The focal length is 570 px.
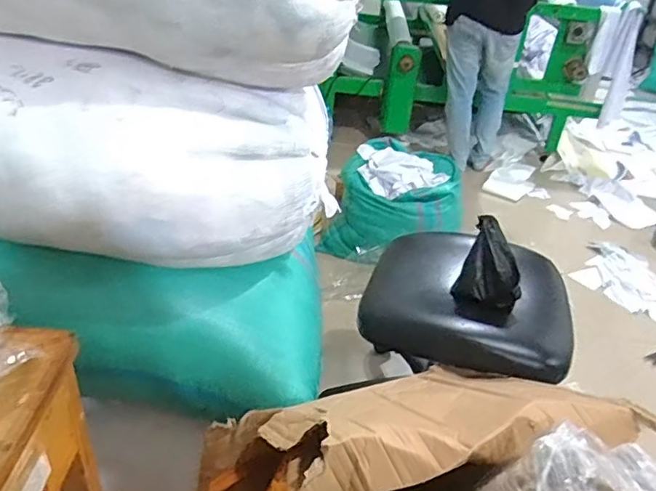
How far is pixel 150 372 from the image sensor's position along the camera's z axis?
1004 millimetres

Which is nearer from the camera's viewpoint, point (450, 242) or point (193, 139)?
point (193, 139)

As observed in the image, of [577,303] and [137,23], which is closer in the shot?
[137,23]

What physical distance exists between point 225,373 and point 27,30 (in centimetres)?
63.3

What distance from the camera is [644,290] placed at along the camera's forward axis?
218.5 centimetres

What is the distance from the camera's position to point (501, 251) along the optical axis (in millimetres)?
1243

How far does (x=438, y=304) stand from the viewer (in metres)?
1.29

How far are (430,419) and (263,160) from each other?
48.7 centimetres

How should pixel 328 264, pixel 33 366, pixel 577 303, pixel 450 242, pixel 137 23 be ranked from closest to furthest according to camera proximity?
pixel 33 366
pixel 137 23
pixel 450 242
pixel 328 264
pixel 577 303

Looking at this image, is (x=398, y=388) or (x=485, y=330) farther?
(x=485, y=330)

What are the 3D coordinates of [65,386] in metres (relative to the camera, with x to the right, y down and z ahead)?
(-0.311, 0.168, 0.676)

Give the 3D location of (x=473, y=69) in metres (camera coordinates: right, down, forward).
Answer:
(0.707, -0.855, 2.759)

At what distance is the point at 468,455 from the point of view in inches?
32.46

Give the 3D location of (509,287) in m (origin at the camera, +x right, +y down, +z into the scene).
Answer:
(0.390, 0.091, 1.224)

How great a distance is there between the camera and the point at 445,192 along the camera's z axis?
2.04 meters

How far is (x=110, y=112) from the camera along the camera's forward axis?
0.82 meters

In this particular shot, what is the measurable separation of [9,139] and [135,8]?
0.845 ft

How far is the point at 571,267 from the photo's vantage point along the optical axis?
8.530ft

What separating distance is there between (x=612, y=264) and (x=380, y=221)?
1.08 m

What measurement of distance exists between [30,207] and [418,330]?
2.569ft

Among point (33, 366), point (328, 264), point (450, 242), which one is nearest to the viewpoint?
point (33, 366)

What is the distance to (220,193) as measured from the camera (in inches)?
34.35

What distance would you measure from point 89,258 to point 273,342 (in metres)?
0.35
